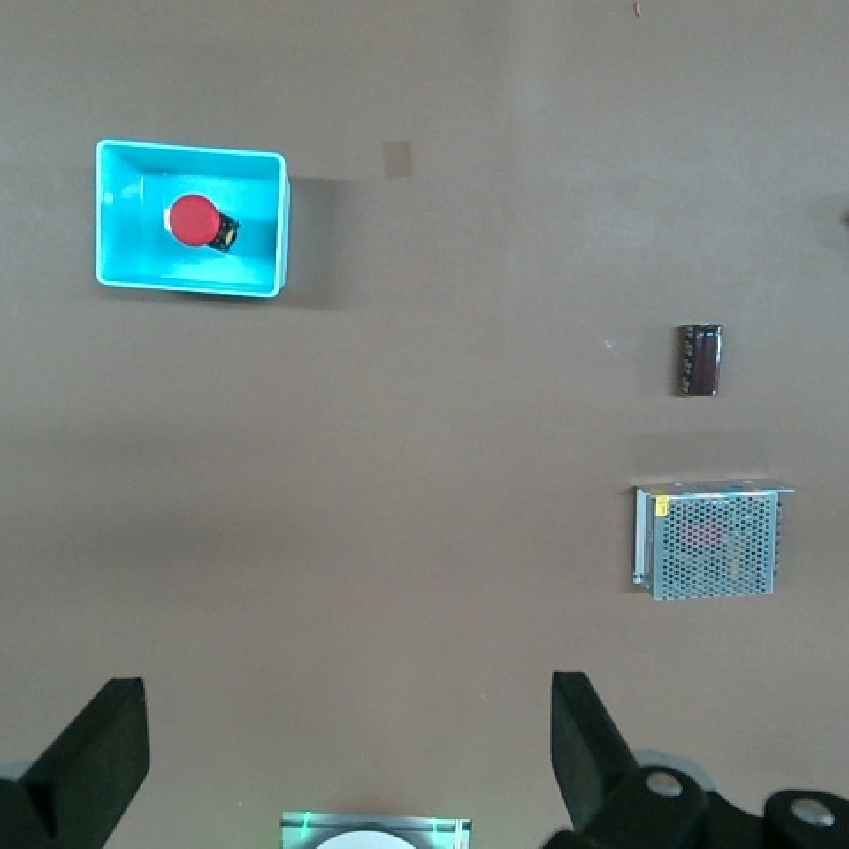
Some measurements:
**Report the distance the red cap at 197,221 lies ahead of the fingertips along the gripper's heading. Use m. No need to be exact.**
That'd be 0.37 m.

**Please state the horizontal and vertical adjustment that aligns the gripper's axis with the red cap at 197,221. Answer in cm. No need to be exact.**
Move 14 cm left and 19 cm up.

